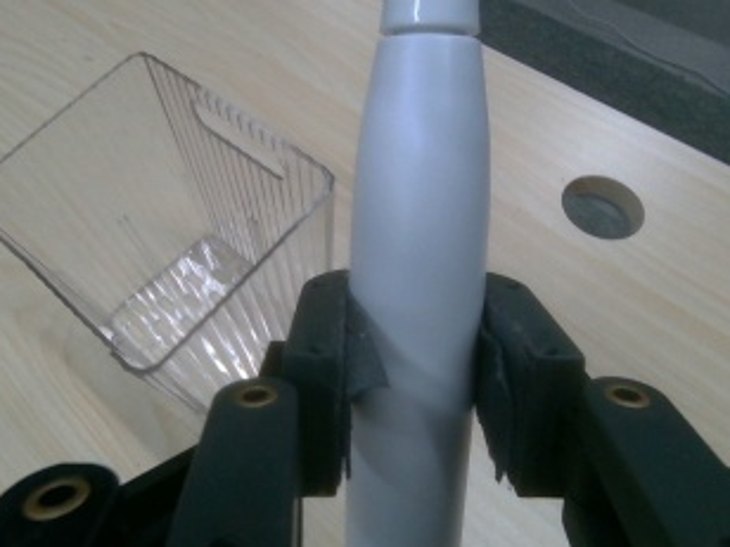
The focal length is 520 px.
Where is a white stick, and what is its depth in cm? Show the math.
Location: (420, 209)
Edges: (351, 277), (481, 279)
Apparent size = sqrt((481 - 351)^2 + (279 - 277)^2) = 130 px
Real size: about 2.2 cm
Depth = focal length * real size / apparent size = 520 * 2.2 / 130 = 8.8 cm
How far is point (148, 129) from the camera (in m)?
0.230
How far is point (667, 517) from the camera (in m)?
0.050
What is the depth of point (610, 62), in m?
1.290
